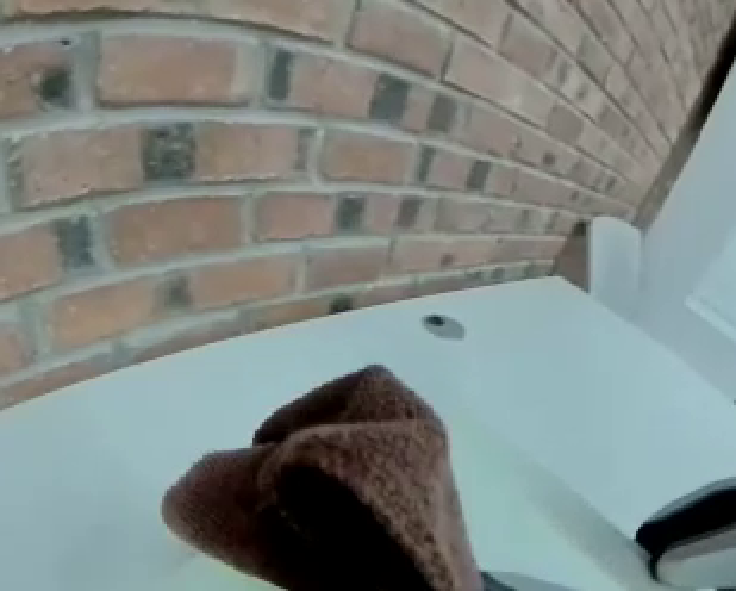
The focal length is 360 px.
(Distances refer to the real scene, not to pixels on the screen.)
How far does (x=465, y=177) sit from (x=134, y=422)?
1.491 ft

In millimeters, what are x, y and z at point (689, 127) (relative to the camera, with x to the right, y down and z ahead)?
(997, -637, 917)

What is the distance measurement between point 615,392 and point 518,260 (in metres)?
0.347

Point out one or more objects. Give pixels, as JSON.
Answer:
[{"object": "cloth", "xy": [365, 504]}]

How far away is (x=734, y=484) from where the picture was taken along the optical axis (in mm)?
145

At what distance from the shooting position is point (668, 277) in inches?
38.05

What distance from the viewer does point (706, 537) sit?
0.115 m

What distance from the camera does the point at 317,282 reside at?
41.5 centimetres

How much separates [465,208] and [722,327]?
3.527ft

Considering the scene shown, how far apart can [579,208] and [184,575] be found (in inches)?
35.72

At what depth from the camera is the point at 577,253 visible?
0.784 m

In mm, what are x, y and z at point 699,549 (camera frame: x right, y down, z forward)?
(179, 126, 110)

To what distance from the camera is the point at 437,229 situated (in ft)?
1.628

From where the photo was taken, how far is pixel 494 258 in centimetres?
63.1

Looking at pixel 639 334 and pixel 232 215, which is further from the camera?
pixel 639 334

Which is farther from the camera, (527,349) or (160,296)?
(527,349)

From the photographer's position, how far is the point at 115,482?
0.672 ft

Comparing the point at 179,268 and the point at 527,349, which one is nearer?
the point at 179,268
